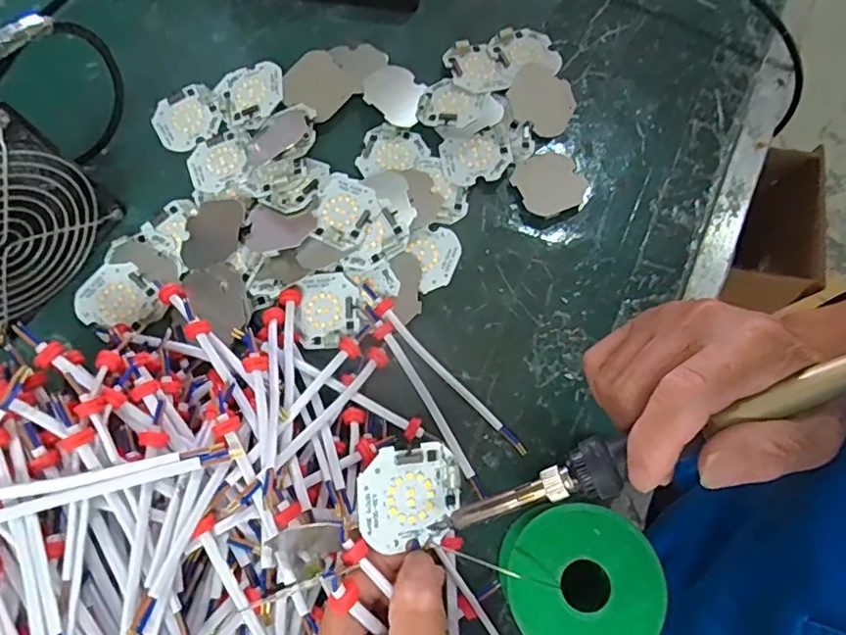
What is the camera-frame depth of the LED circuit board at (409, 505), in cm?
25.7
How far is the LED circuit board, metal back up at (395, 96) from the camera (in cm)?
39.8
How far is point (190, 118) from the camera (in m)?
0.405
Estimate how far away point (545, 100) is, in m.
0.393
